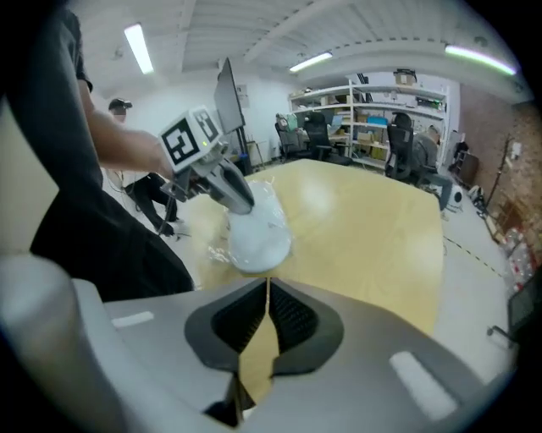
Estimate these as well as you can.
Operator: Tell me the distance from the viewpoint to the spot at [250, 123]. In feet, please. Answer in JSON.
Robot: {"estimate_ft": 8.9}
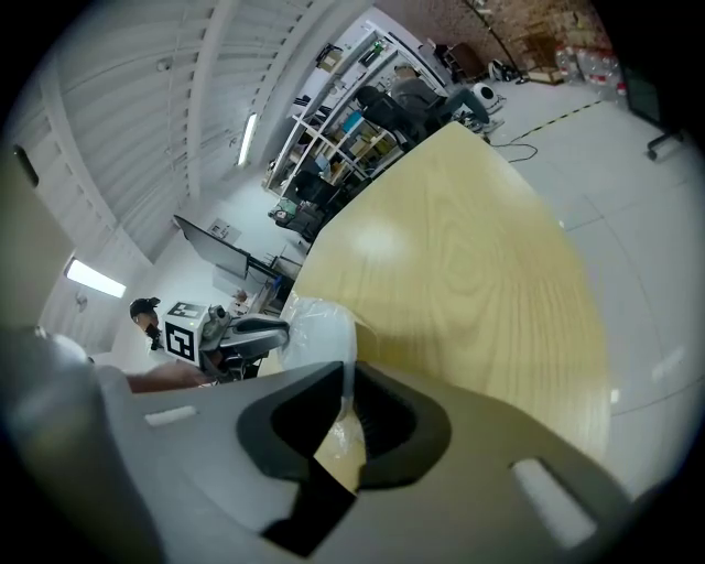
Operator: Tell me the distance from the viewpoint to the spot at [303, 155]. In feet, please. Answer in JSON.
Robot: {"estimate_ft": 8.7}
